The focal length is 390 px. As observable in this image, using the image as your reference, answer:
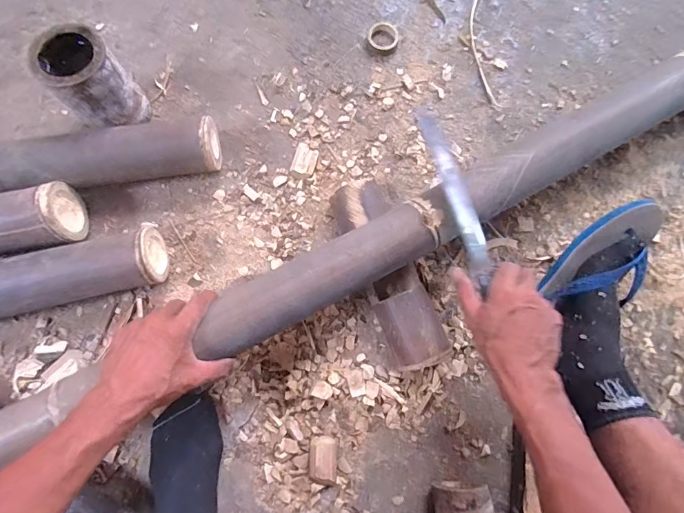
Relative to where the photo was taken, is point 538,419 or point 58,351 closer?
point 538,419

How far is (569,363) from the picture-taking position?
49.7 centimetres

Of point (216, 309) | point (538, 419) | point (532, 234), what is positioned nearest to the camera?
point (538, 419)

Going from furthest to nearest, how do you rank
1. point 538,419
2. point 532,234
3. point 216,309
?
point 532,234
point 216,309
point 538,419

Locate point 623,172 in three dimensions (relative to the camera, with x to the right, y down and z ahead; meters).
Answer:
(0.455, -0.135, 0.630)

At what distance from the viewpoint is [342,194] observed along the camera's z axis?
57.7cm

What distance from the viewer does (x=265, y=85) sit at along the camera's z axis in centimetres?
66.2

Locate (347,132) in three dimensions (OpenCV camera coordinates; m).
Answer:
(0.010, -0.206, 0.648)

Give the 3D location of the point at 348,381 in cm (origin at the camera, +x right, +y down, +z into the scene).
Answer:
(0.9, 18.1, 56.4)

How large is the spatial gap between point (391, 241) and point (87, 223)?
47.3cm

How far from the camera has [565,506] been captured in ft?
1.059

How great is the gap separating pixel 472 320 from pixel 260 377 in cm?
31.1

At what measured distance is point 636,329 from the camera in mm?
584

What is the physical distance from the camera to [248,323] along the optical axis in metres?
0.452

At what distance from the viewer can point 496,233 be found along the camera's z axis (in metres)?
0.603

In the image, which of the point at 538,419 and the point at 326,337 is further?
the point at 326,337

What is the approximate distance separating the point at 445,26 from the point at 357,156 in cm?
28.5

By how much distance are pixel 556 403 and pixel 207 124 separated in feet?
1.830

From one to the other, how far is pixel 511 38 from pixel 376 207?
0.403 meters

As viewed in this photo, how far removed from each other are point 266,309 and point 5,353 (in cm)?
44.0

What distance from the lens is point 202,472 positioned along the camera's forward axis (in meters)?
0.493

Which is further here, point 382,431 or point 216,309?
point 382,431

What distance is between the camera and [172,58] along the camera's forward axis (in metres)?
0.668
